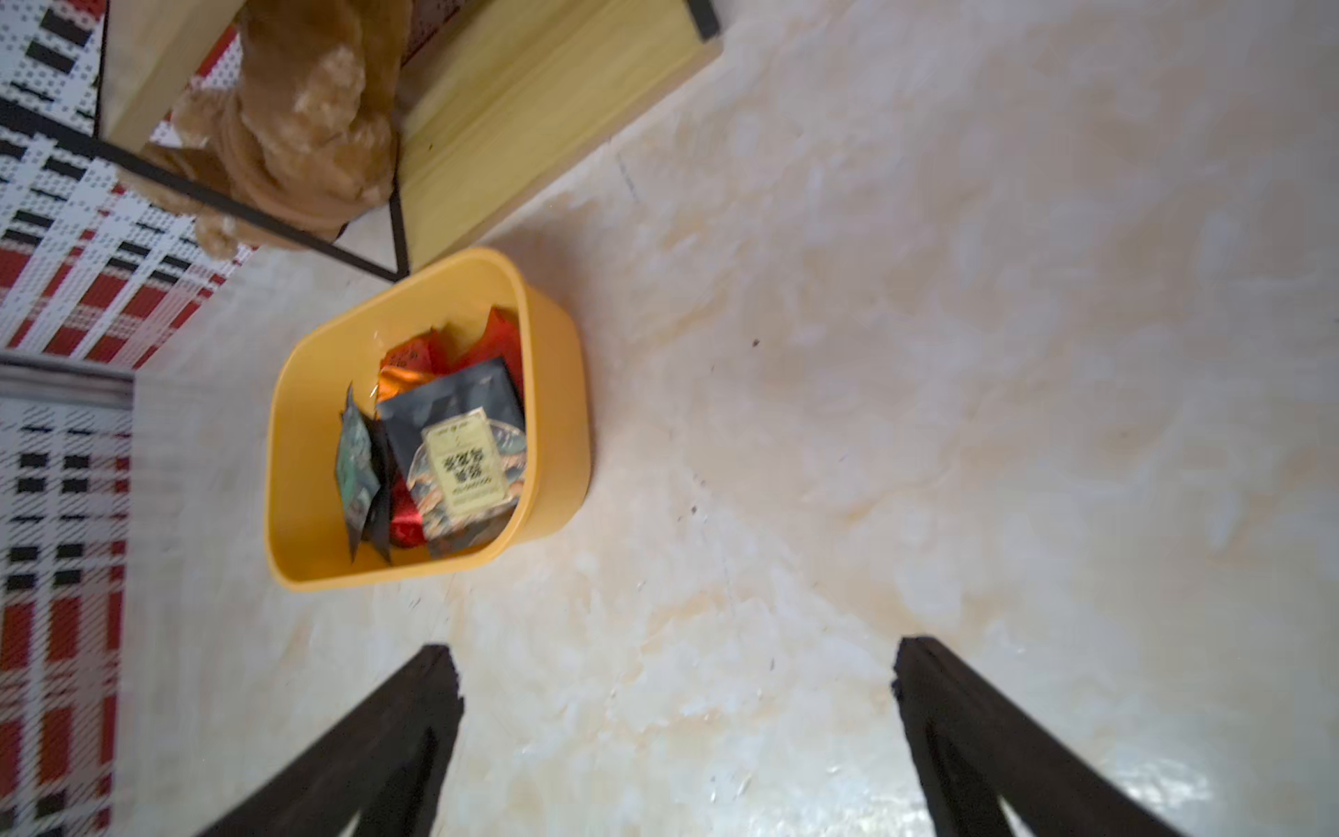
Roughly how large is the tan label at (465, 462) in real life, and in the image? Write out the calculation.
Real size ≈ 5.4 cm
Edge pixels: (451, 418), (482, 510)
Size in the image = √((482 − 451)² + (510 − 418)²) = 97 px
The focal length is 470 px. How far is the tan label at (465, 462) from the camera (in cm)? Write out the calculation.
Depth = focal length × real size / size in the image = 470 × 5.4 / 97 = 26.2 cm
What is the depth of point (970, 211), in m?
0.220
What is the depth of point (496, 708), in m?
0.297
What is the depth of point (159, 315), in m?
0.589
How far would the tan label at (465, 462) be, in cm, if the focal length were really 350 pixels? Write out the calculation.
Depth = focal length × real size / size in the image = 350 × 5.4 / 97 = 19.5 cm
